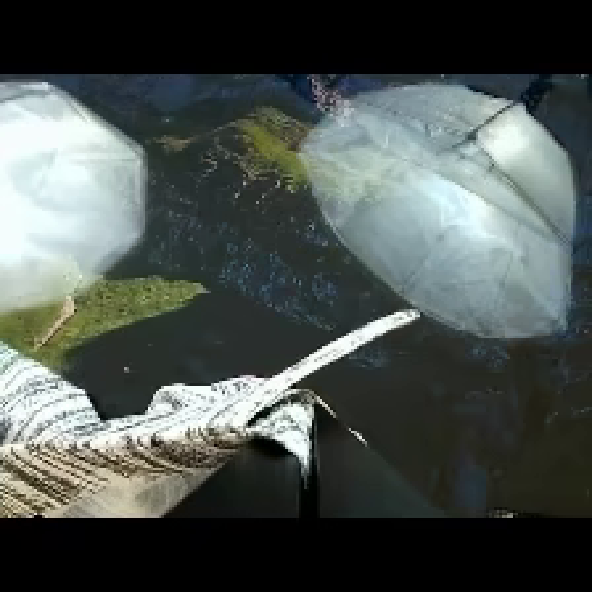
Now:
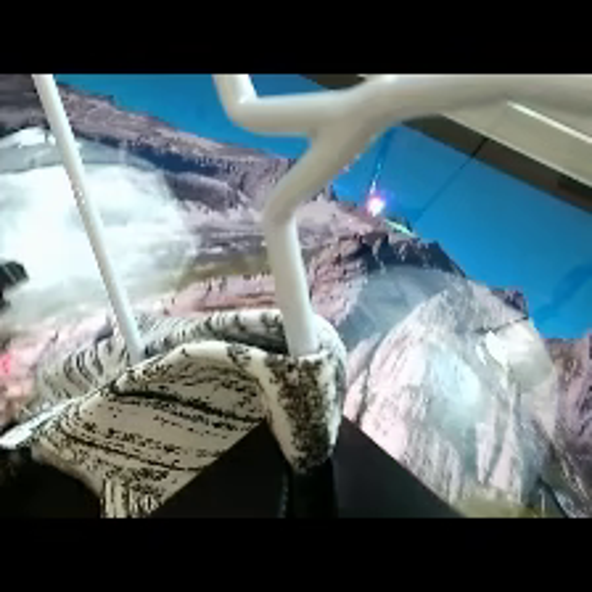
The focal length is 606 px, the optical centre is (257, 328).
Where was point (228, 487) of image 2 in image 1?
on the gripper
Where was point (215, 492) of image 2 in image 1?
on the gripper
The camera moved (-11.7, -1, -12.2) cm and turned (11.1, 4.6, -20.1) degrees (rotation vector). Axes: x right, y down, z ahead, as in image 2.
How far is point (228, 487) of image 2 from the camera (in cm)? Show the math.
In image 1: it moves with the camera, so can't triangulate
Estimated depth ≈ 11.4 cm
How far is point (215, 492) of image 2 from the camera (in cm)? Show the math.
In image 1: it moves with the camera, so can't triangulate
Estimated depth ≈ 11.1 cm
